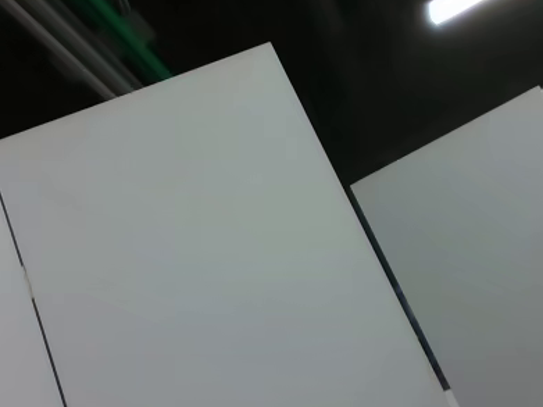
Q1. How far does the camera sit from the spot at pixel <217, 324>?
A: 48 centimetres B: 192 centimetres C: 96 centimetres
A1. C

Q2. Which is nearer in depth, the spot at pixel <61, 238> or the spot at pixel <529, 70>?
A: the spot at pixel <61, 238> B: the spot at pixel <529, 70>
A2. A

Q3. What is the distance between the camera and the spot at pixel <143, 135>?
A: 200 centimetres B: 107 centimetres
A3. B

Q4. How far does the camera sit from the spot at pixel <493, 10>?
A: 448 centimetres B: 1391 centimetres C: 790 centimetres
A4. A

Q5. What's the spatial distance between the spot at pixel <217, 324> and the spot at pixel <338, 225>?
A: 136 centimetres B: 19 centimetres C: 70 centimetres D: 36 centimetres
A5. B

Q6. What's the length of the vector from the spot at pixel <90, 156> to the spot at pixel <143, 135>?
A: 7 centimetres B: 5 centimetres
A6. A

